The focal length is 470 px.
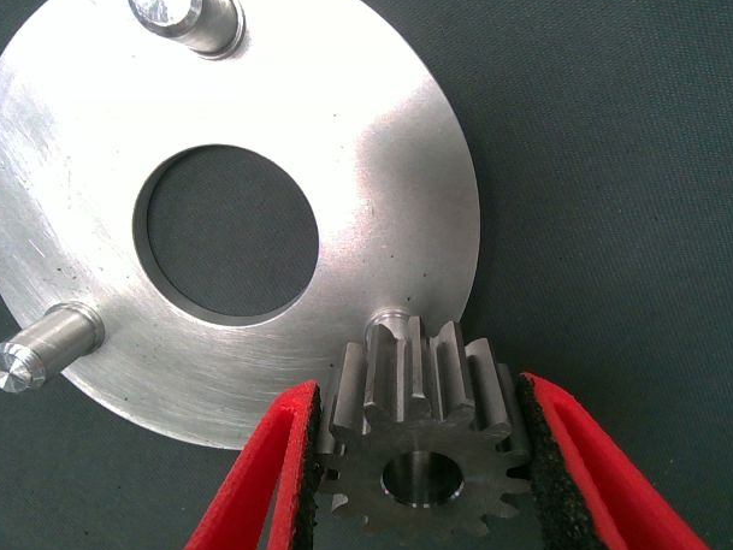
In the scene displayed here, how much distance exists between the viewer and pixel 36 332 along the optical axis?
0.398 ft

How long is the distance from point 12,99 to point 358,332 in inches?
4.26

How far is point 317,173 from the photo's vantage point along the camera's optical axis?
12.2 cm

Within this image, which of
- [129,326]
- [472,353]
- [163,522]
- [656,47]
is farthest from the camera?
[163,522]

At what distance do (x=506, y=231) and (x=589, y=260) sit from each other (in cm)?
2.7

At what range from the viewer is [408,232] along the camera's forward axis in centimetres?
12.6

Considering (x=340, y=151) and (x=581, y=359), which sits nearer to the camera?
(x=340, y=151)

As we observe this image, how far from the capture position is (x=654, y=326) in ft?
0.46

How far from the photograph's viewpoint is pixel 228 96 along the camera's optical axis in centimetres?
11.6

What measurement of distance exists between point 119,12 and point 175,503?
0.511ft

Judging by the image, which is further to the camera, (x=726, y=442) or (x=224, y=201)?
(x=726, y=442)

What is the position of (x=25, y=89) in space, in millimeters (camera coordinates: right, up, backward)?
(-86, 47, -118)

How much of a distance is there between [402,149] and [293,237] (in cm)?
4.0

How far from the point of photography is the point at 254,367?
14.1 cm

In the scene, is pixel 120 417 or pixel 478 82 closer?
pixel 478 82

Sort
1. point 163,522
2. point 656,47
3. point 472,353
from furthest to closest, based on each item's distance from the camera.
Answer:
point 163,522 → point 656,47 → point 472,353

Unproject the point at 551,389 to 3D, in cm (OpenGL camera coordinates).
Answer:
(3.4, -2.1, -8.4)

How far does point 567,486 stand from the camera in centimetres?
6.8

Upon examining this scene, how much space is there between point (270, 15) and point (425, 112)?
0.142 feet

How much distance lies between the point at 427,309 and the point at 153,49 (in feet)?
0.32

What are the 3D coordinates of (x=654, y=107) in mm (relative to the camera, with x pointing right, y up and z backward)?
(76, 44, -121)

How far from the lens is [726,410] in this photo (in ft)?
0.49

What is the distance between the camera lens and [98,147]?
0.398 feet
